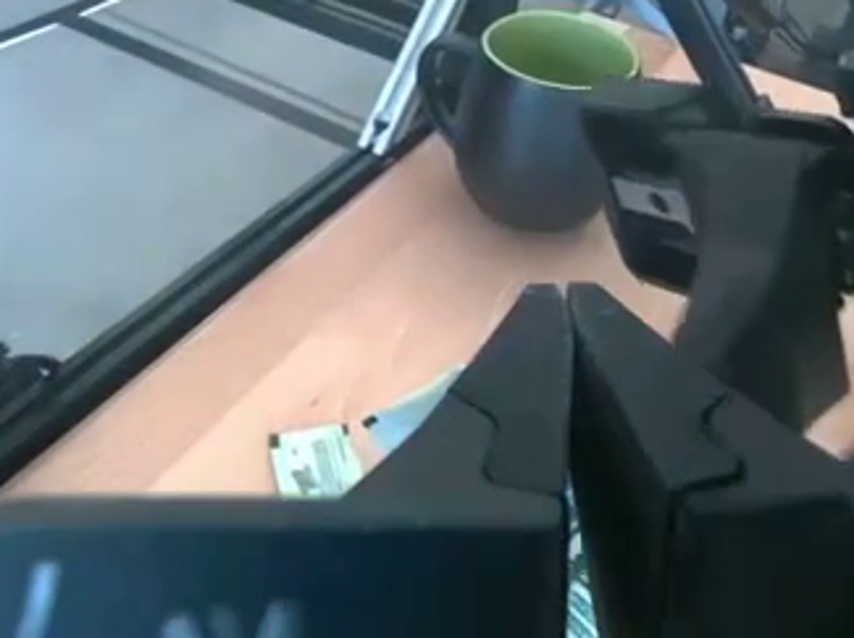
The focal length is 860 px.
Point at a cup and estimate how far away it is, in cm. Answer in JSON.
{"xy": [508, 80], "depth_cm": 43.7}
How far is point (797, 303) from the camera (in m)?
0.161
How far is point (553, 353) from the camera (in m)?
0.087
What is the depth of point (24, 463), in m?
0.348
